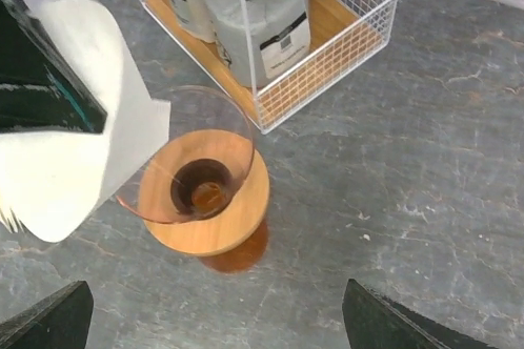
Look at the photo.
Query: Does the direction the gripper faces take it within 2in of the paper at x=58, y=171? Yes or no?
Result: No
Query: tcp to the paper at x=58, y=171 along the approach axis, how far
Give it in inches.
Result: 3.7in
